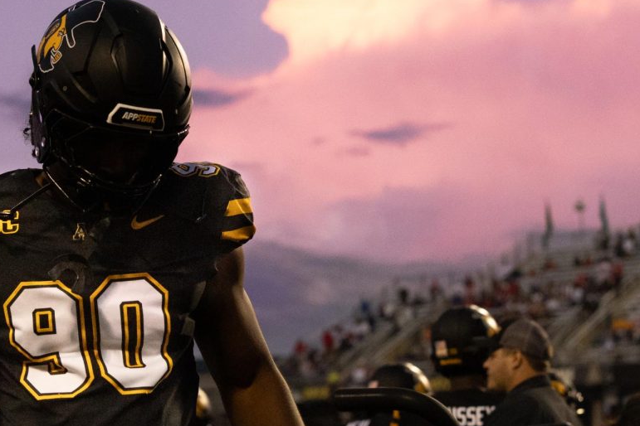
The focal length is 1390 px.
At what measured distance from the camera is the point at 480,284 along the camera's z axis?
47.3 m

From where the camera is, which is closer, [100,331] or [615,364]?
[100,331]

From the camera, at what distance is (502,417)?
5621 mm

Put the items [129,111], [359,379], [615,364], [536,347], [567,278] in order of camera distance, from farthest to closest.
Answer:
1. [567,278]
2. [359,379]
3. [615,364]
4. [536,347]
5. [129,111]

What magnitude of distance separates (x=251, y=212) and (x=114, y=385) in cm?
52

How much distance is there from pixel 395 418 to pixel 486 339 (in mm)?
593

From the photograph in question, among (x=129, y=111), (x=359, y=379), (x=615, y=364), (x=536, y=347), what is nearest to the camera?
(x=129, y=111)

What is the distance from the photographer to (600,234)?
50535mm

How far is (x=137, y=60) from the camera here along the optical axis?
2.79 metres

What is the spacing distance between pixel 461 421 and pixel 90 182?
155 inches

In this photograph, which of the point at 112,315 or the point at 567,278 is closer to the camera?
the point at 112,315

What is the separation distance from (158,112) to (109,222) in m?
0.26

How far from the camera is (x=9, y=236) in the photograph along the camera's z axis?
2.81 metres

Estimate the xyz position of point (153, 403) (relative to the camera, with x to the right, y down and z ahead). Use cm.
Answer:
(-33, 38, 277)

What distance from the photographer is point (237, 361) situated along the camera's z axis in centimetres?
306

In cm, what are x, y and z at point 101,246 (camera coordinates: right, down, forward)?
(-45, 7, 282)

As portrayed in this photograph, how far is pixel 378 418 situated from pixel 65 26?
486 centimetres

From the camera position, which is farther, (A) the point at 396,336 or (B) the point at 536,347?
(A) the point at 396,336

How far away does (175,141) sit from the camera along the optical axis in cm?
285

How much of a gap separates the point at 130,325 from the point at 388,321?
4254 centimetres

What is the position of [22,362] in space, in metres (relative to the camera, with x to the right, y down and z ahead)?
(-0.60, 0.30, 2.77)

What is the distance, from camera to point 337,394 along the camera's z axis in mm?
2554

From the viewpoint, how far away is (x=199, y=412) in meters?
7.54
